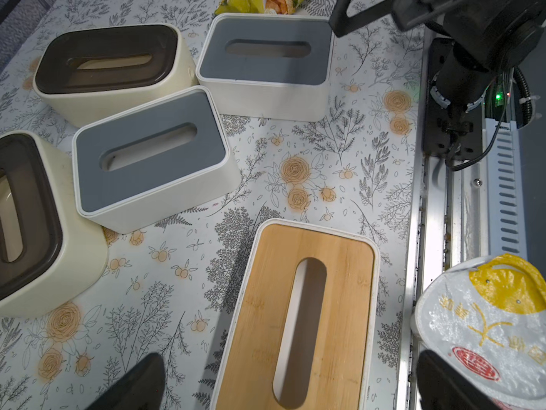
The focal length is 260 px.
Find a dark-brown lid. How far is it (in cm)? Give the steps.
Location: (94, 47)
Endpoints: (39, 65), (175, 53)
Span in pixels = √((175 − 39)² + (65 − 53)²) = 137 px
Physical span ≈ 18.7 cm
Depth = focal length × physical span ÷ span in pixels = 260 × 18.7 ÷ 137 = 35.5 cm
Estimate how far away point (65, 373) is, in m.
0.283
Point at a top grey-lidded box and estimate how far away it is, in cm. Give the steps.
Location: (263, 66)
Endpoints: (199, 59), (330, 70)
Span in pixels = √((330 − 199)² + (70 − 59)²) = 131 px
Physical span ≈ 17.8 cm
Depth = focal length × physical span ÷ span in pixels = 260 × 17.8 ÷ 131 = 35.3 cm
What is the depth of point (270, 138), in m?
0.372
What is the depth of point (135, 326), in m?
0.296
